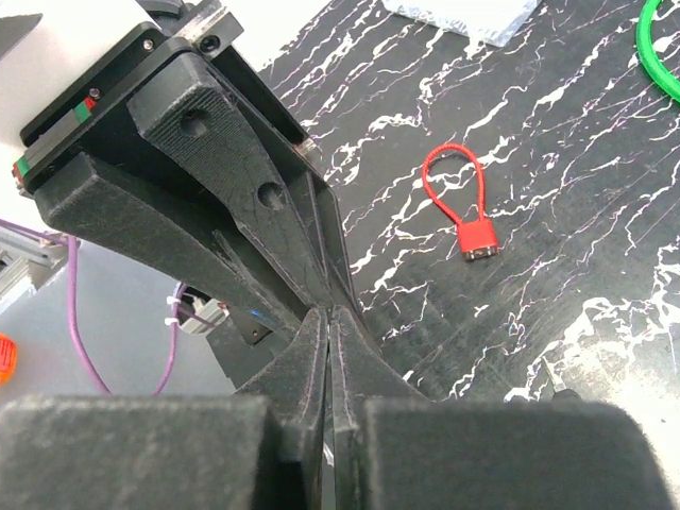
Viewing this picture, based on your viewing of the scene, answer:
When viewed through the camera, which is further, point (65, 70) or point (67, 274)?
point (67, 274)

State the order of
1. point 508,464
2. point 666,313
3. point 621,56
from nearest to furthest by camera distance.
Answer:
point 508,464 < point 666,313 < point 621,56

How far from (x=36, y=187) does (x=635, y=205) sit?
0.457m

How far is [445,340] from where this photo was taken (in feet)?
1.442

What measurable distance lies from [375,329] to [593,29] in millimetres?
402

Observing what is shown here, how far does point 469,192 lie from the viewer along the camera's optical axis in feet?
1.598

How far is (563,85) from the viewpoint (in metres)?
0.489

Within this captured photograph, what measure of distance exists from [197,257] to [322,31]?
0.631 meters

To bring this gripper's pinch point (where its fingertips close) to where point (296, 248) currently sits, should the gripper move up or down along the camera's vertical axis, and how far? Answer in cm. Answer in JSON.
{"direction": "up", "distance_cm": 2.1}

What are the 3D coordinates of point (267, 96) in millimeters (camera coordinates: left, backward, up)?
(26, -166, 57)

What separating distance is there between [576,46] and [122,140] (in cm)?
52.9

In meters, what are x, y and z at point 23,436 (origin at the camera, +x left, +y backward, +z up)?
(0.022, -0.032, -0.013)

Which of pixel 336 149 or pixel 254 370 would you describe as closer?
pixel 254 370

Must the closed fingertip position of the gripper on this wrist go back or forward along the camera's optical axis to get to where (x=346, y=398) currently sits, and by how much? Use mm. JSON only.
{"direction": "back", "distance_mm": 71}

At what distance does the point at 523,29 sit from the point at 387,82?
0.168 metres

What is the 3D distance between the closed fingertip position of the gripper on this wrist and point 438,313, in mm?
323

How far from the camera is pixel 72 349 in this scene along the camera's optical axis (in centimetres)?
64.3

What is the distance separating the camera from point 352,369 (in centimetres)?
9.3

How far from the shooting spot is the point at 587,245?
0.420m

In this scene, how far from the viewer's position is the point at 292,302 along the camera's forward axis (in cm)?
16.4

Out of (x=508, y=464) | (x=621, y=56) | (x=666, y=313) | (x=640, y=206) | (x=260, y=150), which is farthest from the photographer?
(x=621, y=56)

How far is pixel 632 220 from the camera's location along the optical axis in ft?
1.353

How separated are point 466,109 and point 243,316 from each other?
351 mm

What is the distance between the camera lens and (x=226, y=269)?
14.9cm

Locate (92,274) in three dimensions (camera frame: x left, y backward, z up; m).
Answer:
(0.371, -0.684, -0.030)

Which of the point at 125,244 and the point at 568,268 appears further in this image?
the point at 568,268

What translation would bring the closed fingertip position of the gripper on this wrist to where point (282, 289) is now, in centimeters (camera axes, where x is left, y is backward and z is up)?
(1.1, -1.5, 0.7)
